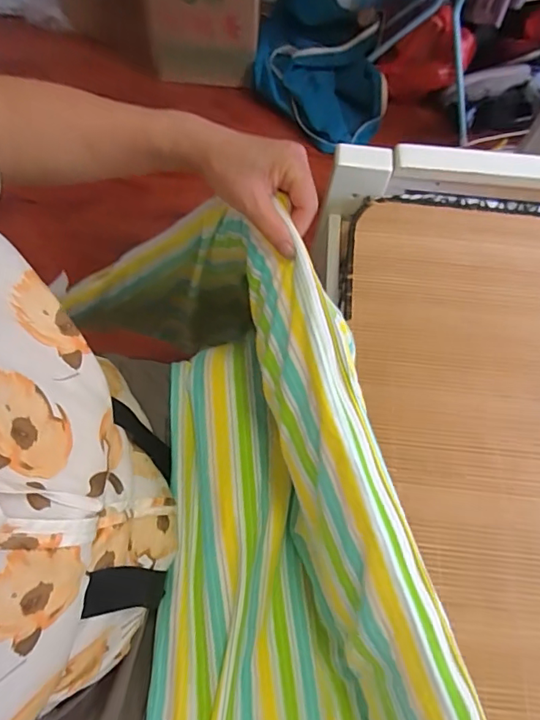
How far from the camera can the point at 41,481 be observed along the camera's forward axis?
280 millimetres

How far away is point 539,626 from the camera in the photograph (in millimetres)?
611

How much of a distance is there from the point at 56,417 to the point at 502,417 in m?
0.636

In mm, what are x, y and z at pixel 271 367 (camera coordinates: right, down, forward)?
(1, 6, 416)

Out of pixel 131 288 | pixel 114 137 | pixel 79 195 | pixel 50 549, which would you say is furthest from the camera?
pixel 79 195

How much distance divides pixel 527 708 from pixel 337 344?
0.520 metres

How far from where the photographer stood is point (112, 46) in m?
1.588

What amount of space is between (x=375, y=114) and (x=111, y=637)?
60.16 inches

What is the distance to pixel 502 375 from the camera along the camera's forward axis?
739 mm

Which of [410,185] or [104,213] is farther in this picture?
[104,213]

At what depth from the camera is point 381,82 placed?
145.2 centimetres

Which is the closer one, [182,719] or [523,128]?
[182,719]

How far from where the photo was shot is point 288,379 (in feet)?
1.328

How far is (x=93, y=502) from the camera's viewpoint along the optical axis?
316 millimetres

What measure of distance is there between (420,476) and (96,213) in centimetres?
97.1

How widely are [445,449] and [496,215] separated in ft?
1.427

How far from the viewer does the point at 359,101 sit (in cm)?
146.8

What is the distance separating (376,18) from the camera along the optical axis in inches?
58.28

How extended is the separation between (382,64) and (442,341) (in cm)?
107.5

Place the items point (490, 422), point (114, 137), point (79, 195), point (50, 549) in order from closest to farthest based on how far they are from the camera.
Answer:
point (50, 549) < point (114, 137) < point (490, 422) < point (79, 195)

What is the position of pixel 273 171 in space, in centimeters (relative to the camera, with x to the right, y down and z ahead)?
(0.2, -15.1, 38.0)

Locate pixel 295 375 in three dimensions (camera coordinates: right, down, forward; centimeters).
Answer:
(2.0, 1.2, 40.0)

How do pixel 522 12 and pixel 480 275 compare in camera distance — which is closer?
pixel 480 275
